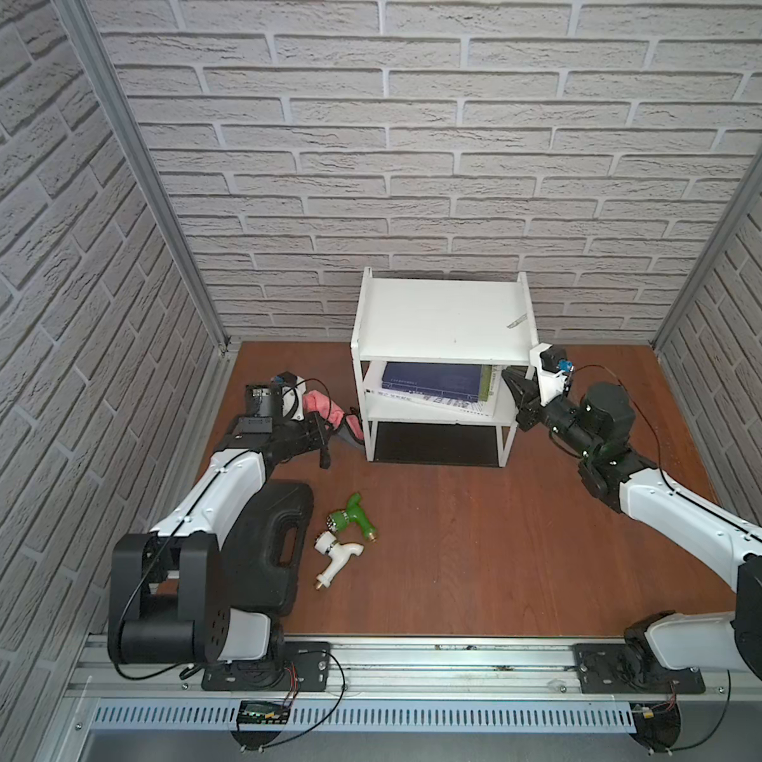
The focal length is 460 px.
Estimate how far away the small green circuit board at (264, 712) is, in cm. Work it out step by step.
Real span ~ 8.4 cm
Endpoints: (238, 710), (290, 713)
Span in pixels = sqrt((290 - 238)**2 + (713 - 710)**2) = 52 px
Depth = focal length * real span / span in pixels = 460 * 8.4 / 52 = 74.3 cm
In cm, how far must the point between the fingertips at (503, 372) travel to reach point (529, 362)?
10.4
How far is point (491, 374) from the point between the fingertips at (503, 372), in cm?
10.4
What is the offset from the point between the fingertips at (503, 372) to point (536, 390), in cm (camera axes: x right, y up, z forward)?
3.3, -3.0, -9.5
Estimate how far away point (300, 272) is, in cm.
110.4
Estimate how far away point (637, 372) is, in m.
1.186
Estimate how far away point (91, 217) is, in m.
0.763
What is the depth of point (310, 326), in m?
1.222
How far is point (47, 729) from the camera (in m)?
0.699
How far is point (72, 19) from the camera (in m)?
0.703
